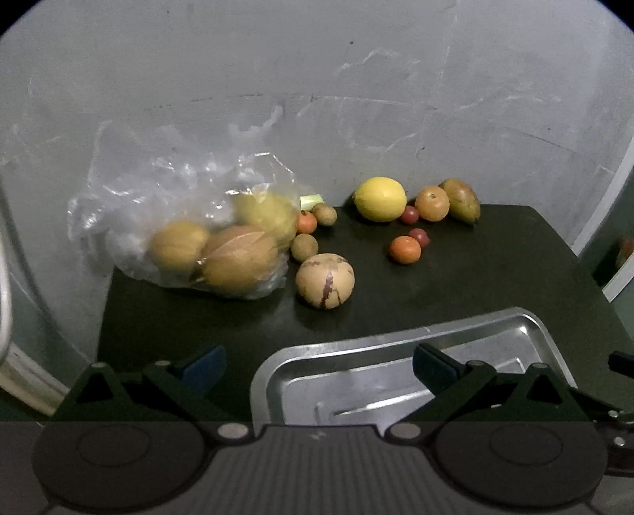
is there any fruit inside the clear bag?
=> yes, there are a few large yellowish and brownish fruits in it.
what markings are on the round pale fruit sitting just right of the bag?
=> it has dark purplish-brown streaks and patches on its cream skin.
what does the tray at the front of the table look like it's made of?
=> shiny silver metal
The spot at (462, 200) is how far from the camera? Roughly is fine. Say it as you would aloud.
=> thirteen inches
